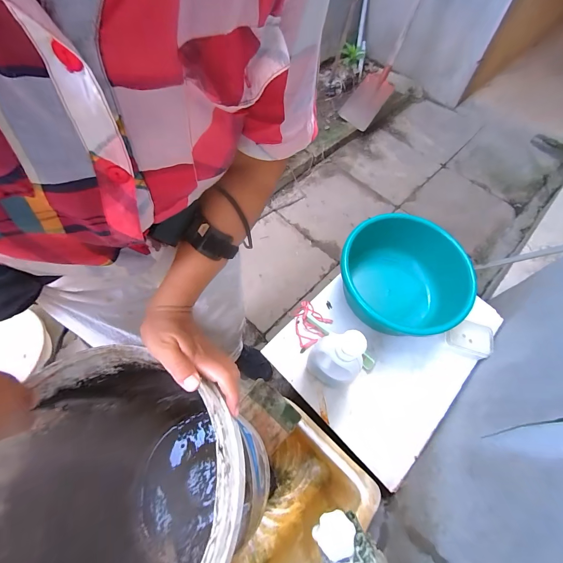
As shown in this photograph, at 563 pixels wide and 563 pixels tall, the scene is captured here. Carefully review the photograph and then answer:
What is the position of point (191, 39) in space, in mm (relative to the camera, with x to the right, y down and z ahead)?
(-50, -136, 159)

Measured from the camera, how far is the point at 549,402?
47.4 cm

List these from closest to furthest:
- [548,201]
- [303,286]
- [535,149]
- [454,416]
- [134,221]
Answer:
[134,221] → [454,416] → [303,286] → [548,201] → [535,149]

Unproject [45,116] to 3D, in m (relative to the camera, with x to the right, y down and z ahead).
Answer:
(-0.121, -0.086, 0.152)

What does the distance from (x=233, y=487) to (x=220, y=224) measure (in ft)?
0.909

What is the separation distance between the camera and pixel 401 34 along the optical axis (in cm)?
143.4

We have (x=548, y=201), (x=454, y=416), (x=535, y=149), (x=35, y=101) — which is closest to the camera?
(x=35, y=101)

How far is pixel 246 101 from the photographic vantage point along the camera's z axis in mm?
202

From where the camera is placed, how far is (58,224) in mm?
214

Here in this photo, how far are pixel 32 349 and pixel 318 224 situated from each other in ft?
4.237

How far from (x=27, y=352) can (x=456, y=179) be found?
2182 millimetres

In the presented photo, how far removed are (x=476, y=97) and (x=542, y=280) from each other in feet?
5.663

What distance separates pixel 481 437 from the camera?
548 mm

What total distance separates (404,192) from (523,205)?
650mm

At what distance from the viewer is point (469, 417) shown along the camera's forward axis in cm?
64.2

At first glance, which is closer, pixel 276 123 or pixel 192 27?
pixel 192 27

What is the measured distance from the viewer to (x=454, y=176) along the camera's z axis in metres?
1.591

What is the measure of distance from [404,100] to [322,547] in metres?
2.406

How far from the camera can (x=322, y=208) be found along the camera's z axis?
1.514 meters

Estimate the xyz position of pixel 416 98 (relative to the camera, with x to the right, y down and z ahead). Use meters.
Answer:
(0.958, -1.302, 1.946)

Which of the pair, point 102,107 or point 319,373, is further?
point 319,373

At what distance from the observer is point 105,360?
39.0 cm

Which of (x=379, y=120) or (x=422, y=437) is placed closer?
(x=422, y=437)
